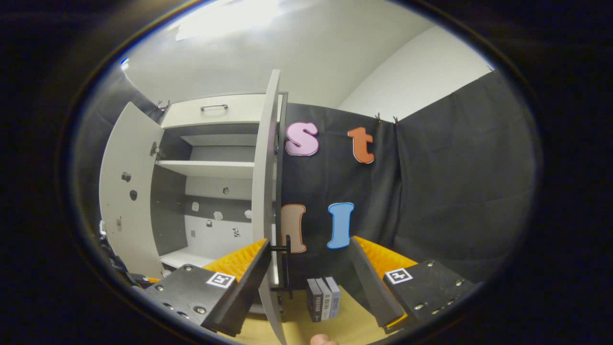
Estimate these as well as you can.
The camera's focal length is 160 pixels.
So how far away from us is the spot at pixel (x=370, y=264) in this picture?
8.7 centimetres
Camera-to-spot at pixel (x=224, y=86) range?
143.7 centimetres
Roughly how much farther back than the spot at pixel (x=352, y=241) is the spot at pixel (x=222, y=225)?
50.4 centimetres
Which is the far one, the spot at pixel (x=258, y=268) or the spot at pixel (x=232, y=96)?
the spot at pixel (x=232, y=96)
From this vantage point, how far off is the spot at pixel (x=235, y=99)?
47.2 centimetres
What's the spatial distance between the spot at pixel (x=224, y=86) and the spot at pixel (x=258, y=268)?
218.8 centimetres
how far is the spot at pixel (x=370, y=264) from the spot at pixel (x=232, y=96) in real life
67.3 centimetres
